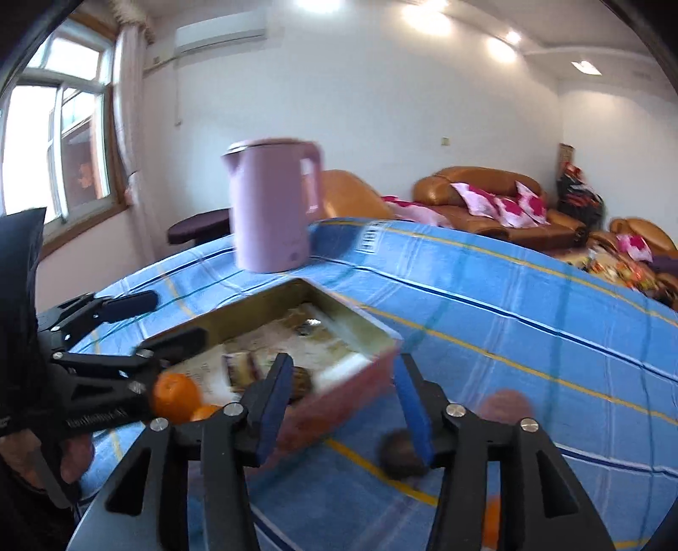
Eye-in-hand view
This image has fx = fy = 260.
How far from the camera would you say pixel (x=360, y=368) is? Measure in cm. 16.9 cm
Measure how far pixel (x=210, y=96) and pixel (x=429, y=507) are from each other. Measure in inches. 98.5 in
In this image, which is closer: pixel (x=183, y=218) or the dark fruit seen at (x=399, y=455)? the dark fruit seen at (x=399, y=455)
